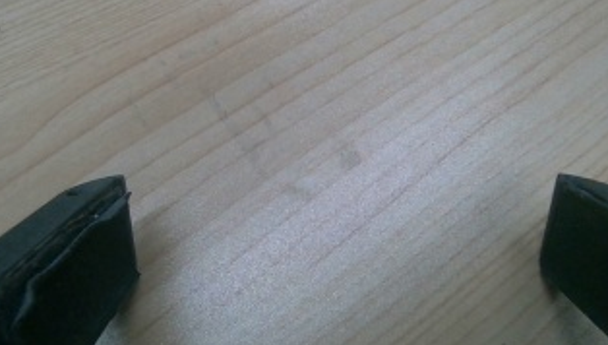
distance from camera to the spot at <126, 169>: 11 centimeters
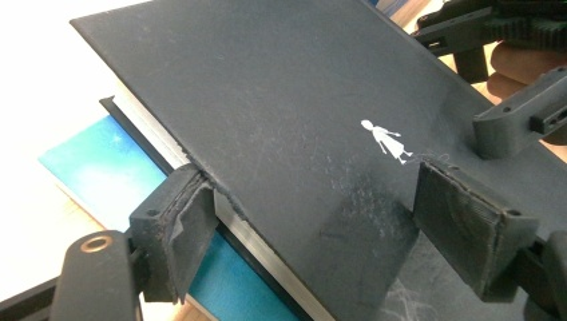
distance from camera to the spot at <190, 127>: 9 centimeters
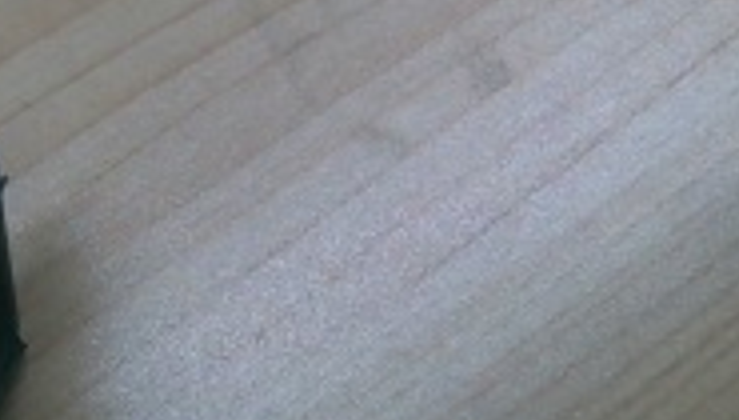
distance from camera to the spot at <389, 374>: 10 centimeters
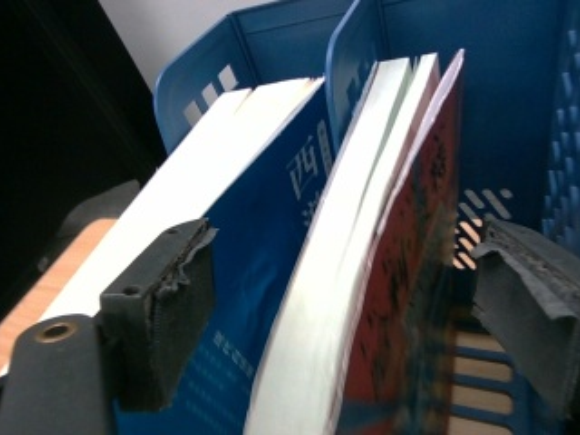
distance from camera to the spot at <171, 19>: 141 centimeters
